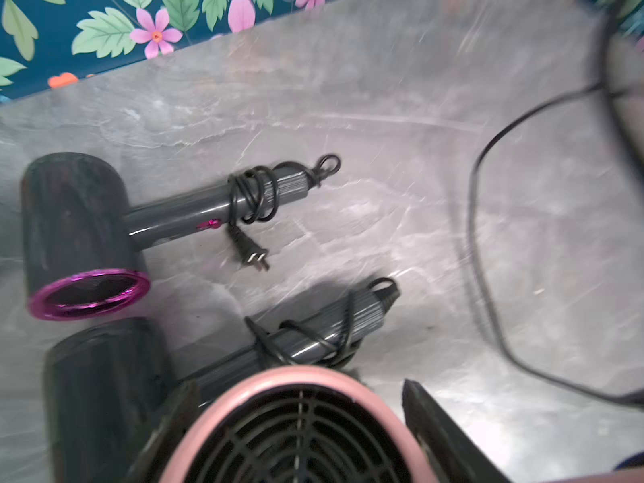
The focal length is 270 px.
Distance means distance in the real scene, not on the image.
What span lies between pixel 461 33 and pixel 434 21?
0.045 meters

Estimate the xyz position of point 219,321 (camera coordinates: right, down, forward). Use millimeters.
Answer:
(-93, 67, 237)

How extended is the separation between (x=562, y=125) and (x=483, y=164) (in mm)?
140

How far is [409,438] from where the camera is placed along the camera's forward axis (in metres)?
0.070

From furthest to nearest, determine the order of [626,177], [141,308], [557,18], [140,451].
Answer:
1. [557,18]
2. [626,177]
3. [141,308]
4. [140,451]

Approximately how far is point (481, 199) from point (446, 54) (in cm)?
23.0

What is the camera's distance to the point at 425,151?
33.5 cm

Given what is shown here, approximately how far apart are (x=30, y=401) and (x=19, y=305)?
7.9 centimetres

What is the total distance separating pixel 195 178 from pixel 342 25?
320 millimetres

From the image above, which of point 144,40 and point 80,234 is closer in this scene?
point 80,234

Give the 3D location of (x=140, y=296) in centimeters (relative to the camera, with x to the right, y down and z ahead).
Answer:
(-15.9, 4.5, 22.7)

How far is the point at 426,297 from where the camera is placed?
0.878ft

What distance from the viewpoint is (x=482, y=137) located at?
353mm

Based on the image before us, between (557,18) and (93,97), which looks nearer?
(93,97)

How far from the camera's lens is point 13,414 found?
0.195m

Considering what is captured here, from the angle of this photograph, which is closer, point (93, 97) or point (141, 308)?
point (141, 308)

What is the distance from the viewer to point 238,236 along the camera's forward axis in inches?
9.97

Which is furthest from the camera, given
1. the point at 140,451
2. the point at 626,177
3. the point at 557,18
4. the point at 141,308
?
the point at 557,18

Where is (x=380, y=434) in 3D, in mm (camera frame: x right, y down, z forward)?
(15, 48, 72)

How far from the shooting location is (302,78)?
1.182ft

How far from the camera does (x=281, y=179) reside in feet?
0.837

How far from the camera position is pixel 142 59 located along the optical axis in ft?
1.154

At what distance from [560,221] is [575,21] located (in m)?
0.380
